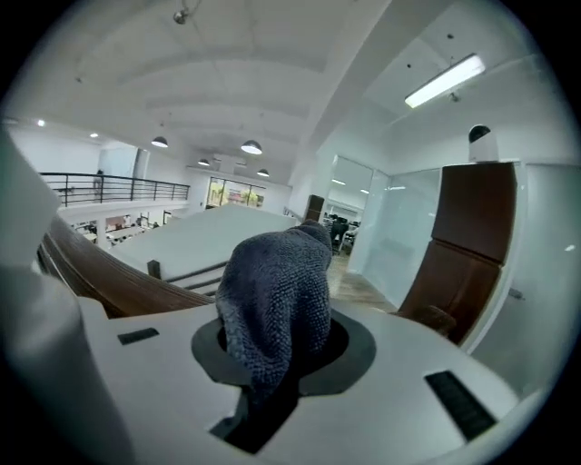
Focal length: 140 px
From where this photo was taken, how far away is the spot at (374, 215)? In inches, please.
102.1 in
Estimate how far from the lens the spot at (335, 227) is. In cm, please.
369.3 cm
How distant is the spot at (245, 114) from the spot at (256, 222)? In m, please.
3.250 m
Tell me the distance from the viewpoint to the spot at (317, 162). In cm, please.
233.8 cm
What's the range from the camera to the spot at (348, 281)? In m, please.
2.415 m
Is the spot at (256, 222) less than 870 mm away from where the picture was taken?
no
